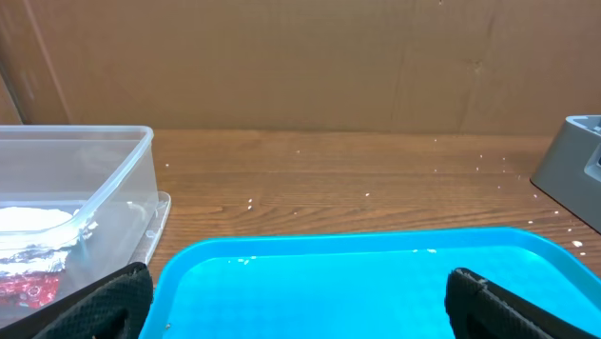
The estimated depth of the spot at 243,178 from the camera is 45.8 cm.
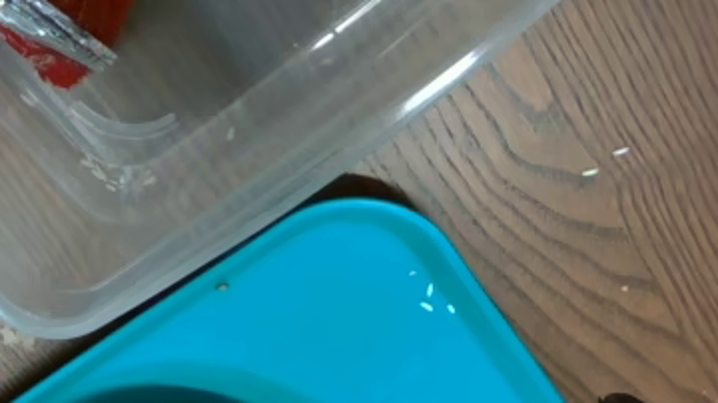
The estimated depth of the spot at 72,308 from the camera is 16.2 cm.
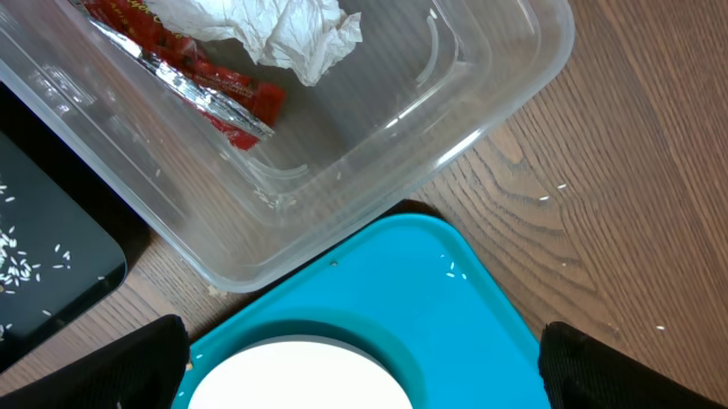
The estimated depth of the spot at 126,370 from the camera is 7.2 cm.
